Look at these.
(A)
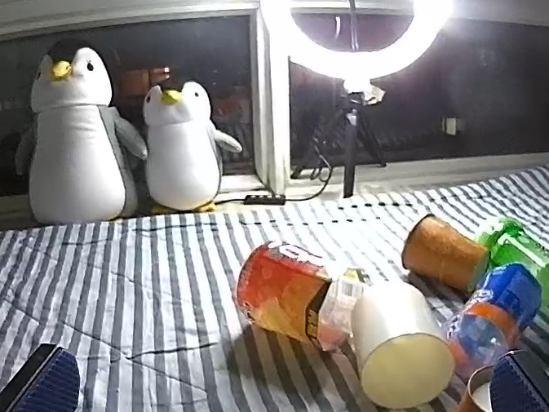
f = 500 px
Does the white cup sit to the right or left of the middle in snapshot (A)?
Right.
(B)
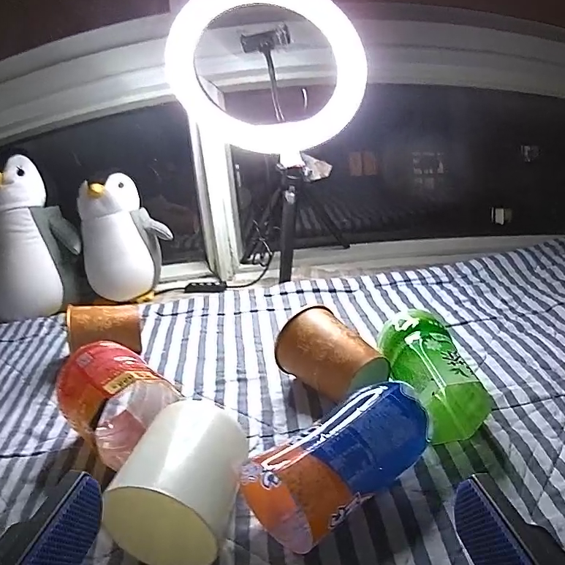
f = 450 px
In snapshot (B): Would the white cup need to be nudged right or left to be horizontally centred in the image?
Right.
